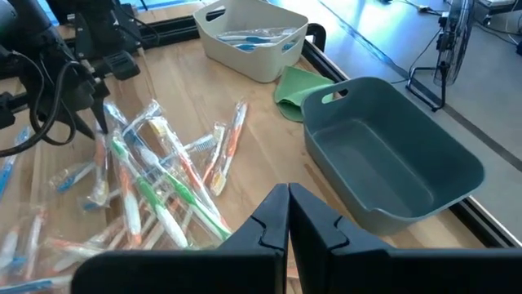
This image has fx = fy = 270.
Can I get the width of the blue-grey bin located at (401, 171)?
Answer: 0.152 metres
Distance of the green cloth located at (299, 82) from the lens?
Answer: About 0.480 metres from the camera.
